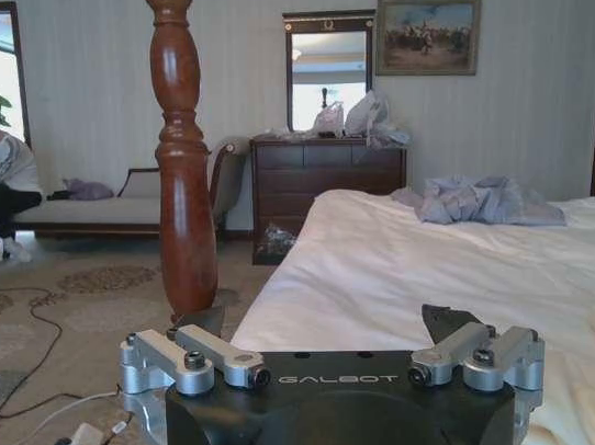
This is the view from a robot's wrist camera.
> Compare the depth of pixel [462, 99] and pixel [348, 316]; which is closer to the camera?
pixel [348, 316]
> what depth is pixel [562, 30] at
3.35 m
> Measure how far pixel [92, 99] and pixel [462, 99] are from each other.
3.20 m
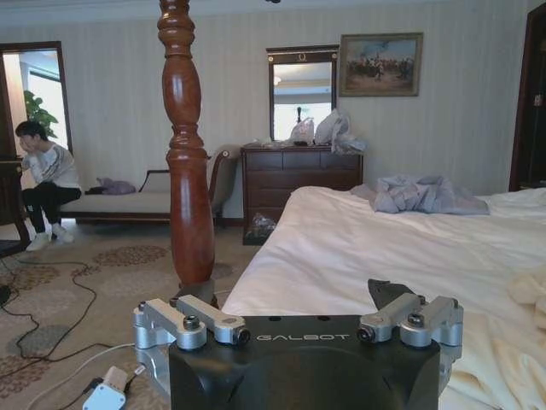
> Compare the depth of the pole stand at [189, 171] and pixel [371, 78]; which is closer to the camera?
the pole stand at [189, 171]
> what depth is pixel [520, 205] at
1.39 m
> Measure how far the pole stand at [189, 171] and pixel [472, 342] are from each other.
0.57 m
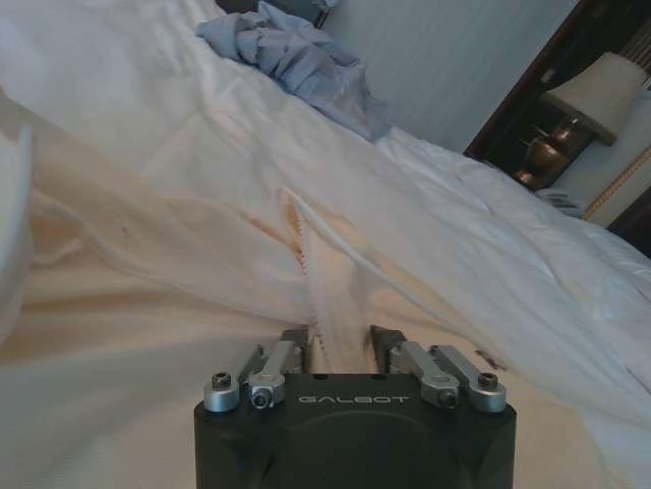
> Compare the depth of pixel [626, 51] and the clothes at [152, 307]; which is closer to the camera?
the clothes at [152, 307]
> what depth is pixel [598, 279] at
0.67 m
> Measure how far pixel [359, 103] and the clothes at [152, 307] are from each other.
0.79 m
